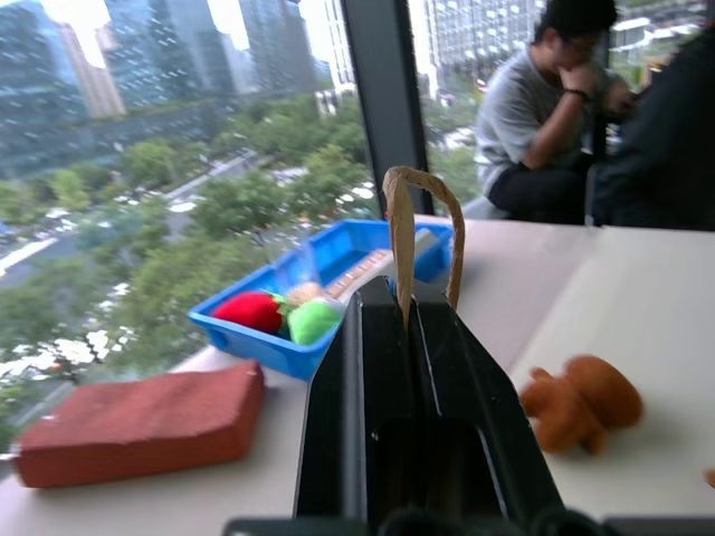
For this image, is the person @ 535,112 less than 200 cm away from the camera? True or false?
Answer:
True
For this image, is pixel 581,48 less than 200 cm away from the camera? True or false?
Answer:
True
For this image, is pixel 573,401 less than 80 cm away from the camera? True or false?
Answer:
True
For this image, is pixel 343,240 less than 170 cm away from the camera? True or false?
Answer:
True
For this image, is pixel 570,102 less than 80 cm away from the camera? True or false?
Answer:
False
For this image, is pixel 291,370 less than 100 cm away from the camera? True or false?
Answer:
True
